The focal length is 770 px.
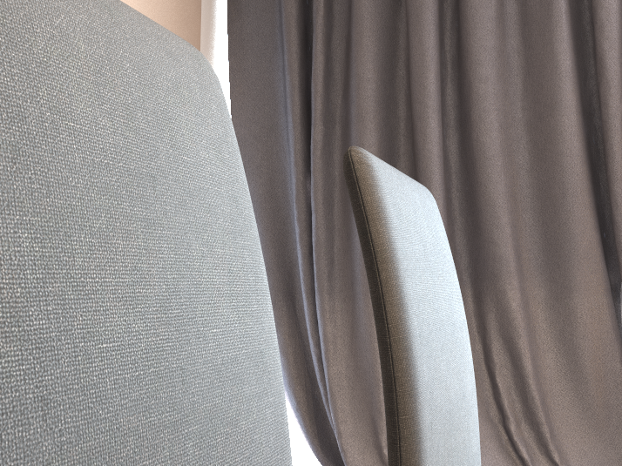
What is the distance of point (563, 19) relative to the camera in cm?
296

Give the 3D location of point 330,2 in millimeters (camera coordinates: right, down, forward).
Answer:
(86, -1005, 3294)

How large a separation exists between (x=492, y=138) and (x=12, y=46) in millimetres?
2828

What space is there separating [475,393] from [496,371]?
1.90 m

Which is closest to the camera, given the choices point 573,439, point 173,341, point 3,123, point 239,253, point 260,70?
point 3,123

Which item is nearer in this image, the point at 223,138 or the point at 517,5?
the point at 223,138

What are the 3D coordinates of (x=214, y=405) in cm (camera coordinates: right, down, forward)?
(-5, 9, 41)

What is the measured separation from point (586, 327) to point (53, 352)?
2.87 meters

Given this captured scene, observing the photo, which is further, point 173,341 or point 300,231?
point 300,231

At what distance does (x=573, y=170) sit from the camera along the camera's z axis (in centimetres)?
293

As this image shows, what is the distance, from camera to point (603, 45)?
9.57ft

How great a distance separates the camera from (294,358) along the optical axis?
3.26 metres

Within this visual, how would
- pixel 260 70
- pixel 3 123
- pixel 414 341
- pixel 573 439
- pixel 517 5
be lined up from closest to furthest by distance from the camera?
1. pixel 3 123
2. pixel 414 341
3. pixel 573 439
4. pixel 517 5
5. pixel 260 70

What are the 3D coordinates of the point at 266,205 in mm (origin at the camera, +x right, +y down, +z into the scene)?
(-193, -123, 3361)

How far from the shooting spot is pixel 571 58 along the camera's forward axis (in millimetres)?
2963

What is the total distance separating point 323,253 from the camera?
3118mm

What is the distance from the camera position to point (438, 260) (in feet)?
3.37

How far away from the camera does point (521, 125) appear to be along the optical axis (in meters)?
3.06

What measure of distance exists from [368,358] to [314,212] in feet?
2.07

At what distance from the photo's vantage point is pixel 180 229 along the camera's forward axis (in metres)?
0.41

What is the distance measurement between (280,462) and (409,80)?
9.34ft

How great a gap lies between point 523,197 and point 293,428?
1.43 meters

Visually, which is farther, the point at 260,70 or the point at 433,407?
the point at 260,70
